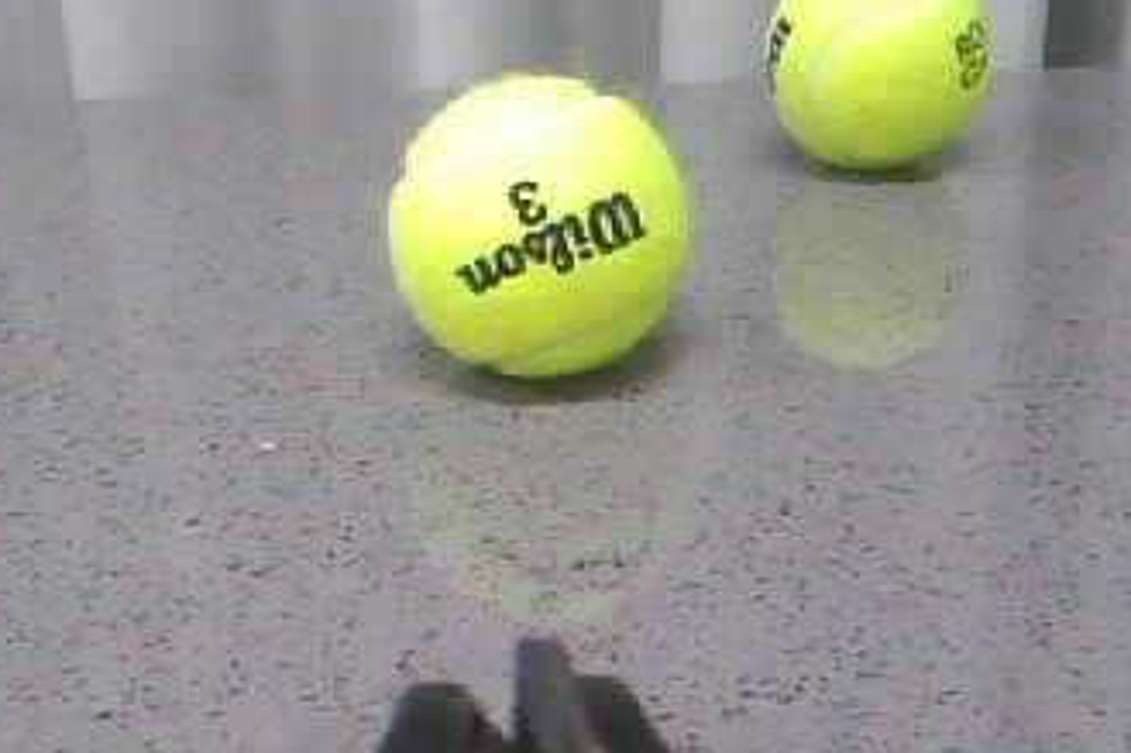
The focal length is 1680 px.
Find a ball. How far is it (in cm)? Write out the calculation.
Location: (881, 36)
Edge pixels: (764, 53), (988, 53)
Apparent size = 988 - 764 = 224 px
Actual size ≈ 6.5 cm
Distance from the camera = focal length × actual size / apparent size = 1680 × 6.5 / 224 = 48.8 cm
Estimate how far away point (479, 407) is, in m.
0.376
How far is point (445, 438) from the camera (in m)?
0.362
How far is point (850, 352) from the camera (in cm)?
39.5
